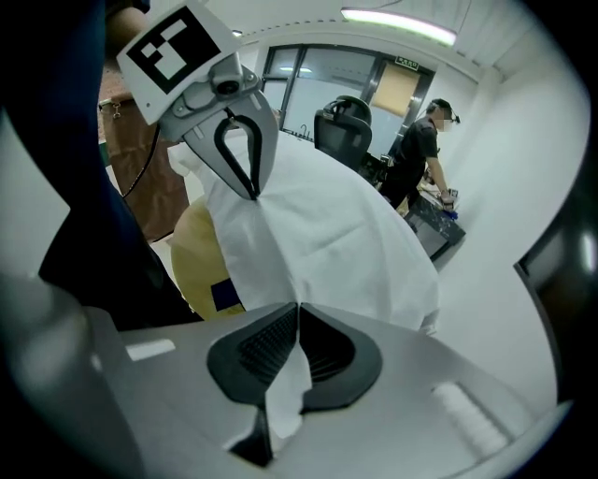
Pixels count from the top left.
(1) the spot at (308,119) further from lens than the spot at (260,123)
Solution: Yes.
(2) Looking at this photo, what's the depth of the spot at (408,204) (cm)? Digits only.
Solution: 99.1
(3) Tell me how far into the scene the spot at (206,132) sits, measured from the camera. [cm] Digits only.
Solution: 10.2
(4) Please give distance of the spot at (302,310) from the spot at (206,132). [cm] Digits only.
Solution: 17.7
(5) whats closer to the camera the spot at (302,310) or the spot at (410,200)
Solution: spot at (302,310)
